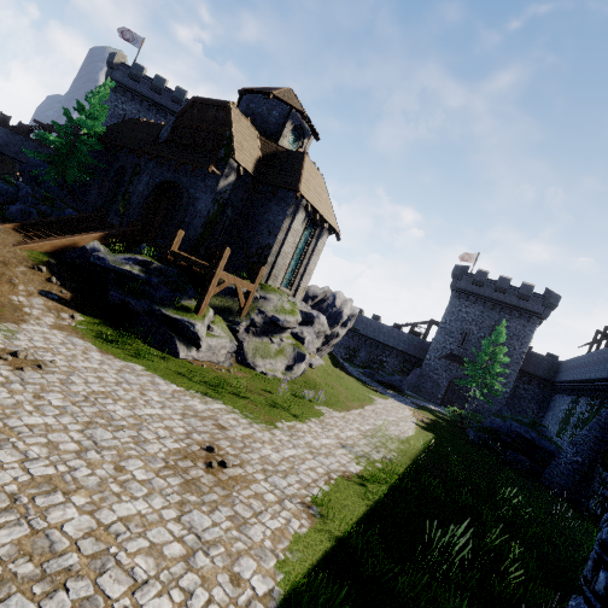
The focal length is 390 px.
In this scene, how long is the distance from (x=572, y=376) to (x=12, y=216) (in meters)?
43.9

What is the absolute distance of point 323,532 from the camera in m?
7.62

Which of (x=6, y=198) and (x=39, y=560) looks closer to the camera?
(x=39, y=560)

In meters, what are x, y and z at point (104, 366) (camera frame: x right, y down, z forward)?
(-5.87, 1.82, 11.28)

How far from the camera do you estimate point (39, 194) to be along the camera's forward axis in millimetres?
22139

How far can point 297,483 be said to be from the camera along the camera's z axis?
29.8 ft

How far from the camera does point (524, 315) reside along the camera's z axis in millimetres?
45120

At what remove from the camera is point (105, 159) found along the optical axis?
99.4ft

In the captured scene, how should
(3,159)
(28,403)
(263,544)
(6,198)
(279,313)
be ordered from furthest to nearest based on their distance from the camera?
(3,159)
(6,198)
(279,313)
(28,403)
(263,544)

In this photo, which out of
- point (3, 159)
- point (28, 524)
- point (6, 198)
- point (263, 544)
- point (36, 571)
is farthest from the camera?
point (3, 159)

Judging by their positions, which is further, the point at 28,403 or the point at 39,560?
the point at 28,403

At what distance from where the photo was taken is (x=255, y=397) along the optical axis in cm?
1475

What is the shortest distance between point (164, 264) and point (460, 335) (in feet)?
131

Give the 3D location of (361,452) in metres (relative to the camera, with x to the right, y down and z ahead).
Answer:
(2.05, 5.34, 13.83)

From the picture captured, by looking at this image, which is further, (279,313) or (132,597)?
(279,313)

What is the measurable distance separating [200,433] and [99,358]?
4570 mm

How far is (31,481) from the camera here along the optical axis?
552 centimetres

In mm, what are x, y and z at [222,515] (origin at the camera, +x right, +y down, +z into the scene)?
(-1417, 3676, 6672)

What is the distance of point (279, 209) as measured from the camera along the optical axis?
2280cm

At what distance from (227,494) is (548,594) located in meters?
8.10

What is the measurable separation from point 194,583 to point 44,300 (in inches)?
496

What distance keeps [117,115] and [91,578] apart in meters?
52.0

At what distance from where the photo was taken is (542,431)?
27.4 metres
